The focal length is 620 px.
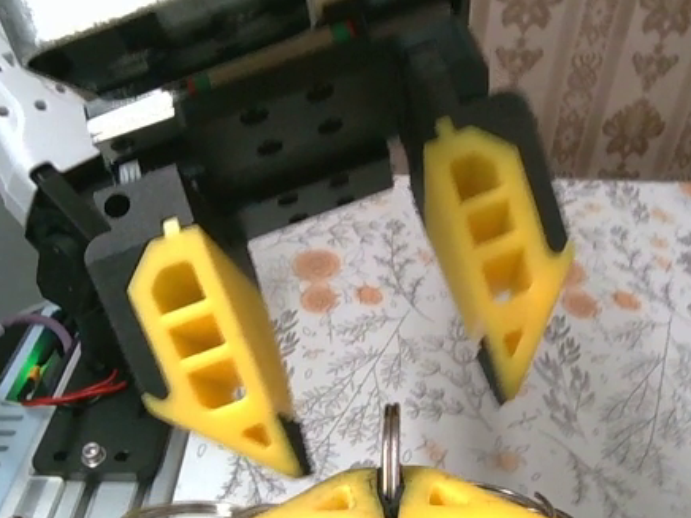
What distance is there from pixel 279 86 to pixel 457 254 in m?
0.056

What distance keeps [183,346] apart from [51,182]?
218mm

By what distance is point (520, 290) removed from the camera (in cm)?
14.3

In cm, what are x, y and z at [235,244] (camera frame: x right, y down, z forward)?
(-3.1, -0.4, 17.8)

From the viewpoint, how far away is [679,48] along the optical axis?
60.8 cm

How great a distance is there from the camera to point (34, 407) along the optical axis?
400 mm

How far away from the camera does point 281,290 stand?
48.5cm

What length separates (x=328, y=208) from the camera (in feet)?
0.632

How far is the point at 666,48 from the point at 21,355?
64.0 cm

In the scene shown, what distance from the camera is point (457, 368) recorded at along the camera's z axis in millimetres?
423

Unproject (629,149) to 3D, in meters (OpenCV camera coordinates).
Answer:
(0.321, -0.123, 0.680)

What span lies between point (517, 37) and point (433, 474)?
60.1cm

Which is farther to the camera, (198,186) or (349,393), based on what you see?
(349,393)

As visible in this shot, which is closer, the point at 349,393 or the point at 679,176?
the point at 349,393

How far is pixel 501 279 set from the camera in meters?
0.145

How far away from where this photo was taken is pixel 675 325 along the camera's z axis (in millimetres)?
454

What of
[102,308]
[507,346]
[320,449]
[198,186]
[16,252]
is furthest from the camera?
[16,252]

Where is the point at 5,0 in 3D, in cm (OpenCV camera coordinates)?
(-4.7, -3.6, 8.8)

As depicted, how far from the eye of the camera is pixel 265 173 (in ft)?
0.560

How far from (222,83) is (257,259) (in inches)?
14.75

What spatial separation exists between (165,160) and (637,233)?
494mm

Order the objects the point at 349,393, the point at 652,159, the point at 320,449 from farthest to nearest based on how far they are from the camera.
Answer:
the point at 652,159 → the point at 349,393 → the point at 320,449
